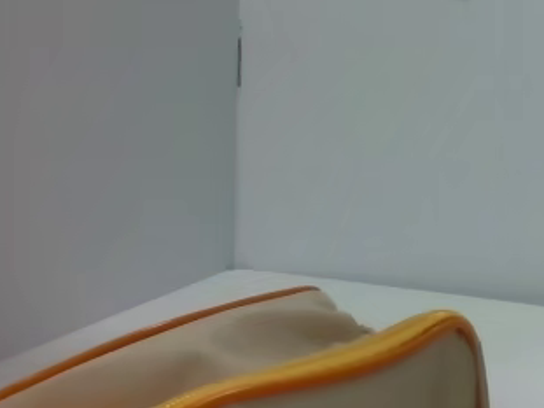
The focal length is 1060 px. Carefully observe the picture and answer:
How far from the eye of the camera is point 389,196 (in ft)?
3.116

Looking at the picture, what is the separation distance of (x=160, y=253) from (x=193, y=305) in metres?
0.056

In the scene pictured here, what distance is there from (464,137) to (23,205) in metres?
0.373

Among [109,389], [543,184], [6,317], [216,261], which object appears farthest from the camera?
[216,261]

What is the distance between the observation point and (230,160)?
1.004 metres

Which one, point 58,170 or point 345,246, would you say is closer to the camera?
point 58,170

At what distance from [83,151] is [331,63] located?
0.836 ft

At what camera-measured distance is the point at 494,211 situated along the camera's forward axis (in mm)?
908

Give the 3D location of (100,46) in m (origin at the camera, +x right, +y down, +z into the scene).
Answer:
(-0.130, -0.120, 0.820)

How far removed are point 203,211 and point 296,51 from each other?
0.168 metres

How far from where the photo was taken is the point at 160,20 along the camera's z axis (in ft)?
2.893

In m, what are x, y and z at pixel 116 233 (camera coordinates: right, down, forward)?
(-0.123, 0.023, 0.863)

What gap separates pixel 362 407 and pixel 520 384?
392mm

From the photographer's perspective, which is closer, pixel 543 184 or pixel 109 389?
pixel 109 389

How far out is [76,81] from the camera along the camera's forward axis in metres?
0.800

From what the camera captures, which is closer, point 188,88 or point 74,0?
point 74,0

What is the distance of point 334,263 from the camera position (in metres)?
0.984

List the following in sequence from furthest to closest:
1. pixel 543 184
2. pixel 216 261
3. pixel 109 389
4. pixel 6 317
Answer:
pixel 216 261
pixel 543 184
pixel 6 317
pixel 109 389

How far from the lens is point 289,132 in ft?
3.228

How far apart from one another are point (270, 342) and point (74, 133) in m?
0.473

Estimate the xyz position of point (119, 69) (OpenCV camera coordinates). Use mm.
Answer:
(-119, -106, 845)

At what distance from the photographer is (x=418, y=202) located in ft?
3.075

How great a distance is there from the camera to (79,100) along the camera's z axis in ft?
2.645
